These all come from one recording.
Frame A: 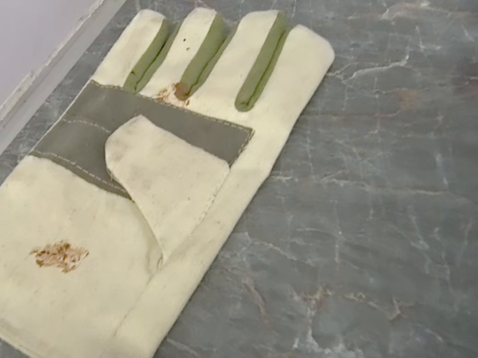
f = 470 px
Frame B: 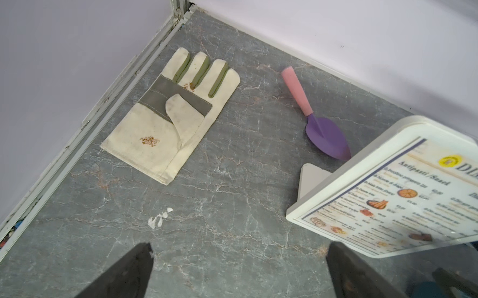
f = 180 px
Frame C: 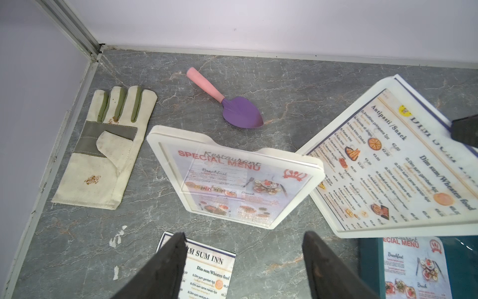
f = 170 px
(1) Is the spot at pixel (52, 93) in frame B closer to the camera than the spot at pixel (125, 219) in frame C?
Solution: Yes.
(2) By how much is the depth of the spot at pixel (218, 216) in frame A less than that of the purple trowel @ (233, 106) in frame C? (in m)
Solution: 0.157 meters.
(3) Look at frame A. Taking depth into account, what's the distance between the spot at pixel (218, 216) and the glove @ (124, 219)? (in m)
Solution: Around 0.049 meters.
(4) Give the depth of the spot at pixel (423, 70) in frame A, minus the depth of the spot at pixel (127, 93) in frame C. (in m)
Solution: -0.068 meters.
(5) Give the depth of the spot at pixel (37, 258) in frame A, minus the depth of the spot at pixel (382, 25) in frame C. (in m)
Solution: -0.187 meters.
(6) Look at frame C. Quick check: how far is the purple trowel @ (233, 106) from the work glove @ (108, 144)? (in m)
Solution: Around 0.283 meters.
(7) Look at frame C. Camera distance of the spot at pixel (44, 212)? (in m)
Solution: Around 0.322 meters.
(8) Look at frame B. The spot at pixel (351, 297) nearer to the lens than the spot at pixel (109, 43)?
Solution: Yes.
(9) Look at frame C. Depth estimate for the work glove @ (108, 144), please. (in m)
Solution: Around 0.360 meters.
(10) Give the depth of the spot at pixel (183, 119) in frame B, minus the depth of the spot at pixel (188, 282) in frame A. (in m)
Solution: 0.107 meters.
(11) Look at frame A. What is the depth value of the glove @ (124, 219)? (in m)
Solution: Around 0.243 meters.
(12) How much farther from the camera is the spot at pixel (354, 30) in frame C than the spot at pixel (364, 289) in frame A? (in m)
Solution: 0.195 meters.
